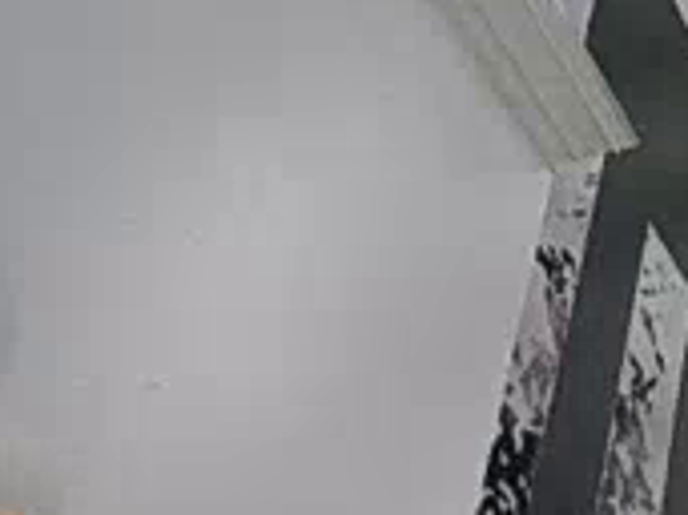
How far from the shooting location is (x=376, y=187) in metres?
0.365

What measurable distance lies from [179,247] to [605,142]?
27.9 centimetres

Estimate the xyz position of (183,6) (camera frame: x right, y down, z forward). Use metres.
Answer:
(-0.054, -0.083, 0.293)

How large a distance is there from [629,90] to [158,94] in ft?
8.448

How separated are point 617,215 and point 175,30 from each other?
2361 mm

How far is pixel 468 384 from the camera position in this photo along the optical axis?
40.3 cm

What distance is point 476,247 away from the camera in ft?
1.381

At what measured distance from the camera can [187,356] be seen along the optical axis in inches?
10.81

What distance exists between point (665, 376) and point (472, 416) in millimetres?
2456

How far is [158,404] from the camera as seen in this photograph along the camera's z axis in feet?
0.863

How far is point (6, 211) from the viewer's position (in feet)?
0.758

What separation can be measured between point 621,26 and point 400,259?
8.254 ft

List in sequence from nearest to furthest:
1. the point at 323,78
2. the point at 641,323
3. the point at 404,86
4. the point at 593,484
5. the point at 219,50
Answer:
the point at 219,50 < the point at 323,78 < the point at 404,86 < the point at 593,484 < the point at 641,323

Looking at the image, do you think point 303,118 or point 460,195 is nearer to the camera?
point 303,118

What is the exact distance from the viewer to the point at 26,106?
24.0 cm

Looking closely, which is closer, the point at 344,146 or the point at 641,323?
the point at 344,146

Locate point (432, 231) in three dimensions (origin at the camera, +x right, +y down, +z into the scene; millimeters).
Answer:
(37, -11, 394)

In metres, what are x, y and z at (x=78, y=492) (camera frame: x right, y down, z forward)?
(-0.075, 0.067, 0.237)

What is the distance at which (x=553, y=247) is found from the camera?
2188mm

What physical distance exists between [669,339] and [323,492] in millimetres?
2600

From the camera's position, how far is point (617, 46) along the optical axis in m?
2.628

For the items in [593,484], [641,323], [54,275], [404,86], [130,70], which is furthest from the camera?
[641,323]

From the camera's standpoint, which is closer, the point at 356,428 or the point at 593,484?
the point at 356,428
